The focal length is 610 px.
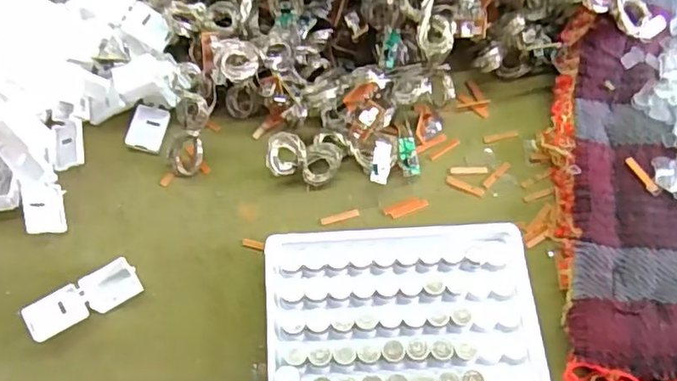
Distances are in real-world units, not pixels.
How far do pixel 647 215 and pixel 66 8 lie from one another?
334 mm

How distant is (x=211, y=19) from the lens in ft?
1.169

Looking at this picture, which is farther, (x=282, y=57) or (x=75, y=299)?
(x=282, y=57)

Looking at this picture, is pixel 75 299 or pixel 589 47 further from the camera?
pixel 589 47

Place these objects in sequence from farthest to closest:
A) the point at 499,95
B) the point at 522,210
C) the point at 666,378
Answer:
the point at 499,95
the point at 522,210
the point at 666,378

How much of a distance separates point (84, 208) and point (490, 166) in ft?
0.753

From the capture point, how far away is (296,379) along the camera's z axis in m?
0.273

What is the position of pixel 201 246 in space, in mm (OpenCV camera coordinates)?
(-74, 30, 322)

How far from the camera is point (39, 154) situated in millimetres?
307

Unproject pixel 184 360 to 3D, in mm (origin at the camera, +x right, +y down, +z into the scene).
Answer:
(-76, 84, 293)

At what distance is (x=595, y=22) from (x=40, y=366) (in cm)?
34.8

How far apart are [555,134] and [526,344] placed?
4.85 inches

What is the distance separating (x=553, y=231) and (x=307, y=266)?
0.137 m

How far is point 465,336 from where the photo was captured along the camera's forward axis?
0.291 m

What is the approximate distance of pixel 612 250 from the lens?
31.1 centimetres

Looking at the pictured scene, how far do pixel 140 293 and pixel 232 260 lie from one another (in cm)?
5.0

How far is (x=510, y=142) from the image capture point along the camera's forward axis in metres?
0.358

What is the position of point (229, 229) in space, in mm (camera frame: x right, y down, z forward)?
(-60, 22, 329)

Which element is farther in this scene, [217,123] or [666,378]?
[217,123]

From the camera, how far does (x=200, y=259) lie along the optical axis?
1.042ft

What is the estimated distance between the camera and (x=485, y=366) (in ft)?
0.932

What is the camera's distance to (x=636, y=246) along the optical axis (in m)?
0.312

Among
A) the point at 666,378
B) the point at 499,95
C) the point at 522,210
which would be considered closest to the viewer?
the point at 666,378
